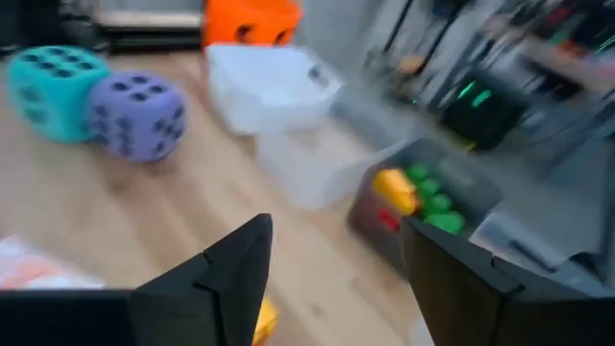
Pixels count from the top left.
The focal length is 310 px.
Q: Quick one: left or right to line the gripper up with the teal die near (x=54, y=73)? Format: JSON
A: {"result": "left"}
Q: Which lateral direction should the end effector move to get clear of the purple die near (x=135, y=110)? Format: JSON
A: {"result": "right"}
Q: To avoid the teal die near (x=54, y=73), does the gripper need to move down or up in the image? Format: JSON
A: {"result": "down"}
